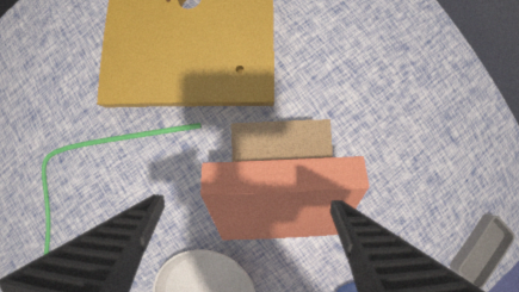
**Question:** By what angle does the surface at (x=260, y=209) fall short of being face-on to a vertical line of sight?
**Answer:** Approximately 63 degrees

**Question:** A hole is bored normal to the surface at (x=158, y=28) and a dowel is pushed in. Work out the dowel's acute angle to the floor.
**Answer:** Approximately 90 degrees

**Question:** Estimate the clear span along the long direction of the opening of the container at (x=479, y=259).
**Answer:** Approximately 7.7 centimetres

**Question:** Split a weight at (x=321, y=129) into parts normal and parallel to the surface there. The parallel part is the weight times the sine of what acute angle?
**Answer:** Approximately 0 degrees

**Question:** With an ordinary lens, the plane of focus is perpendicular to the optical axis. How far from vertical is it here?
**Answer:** Approximately 87 degrees

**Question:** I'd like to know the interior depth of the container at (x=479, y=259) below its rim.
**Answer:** Approximately 1.9 centimetres

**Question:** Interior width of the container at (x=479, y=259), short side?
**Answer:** Approximately 4.5 centimetres

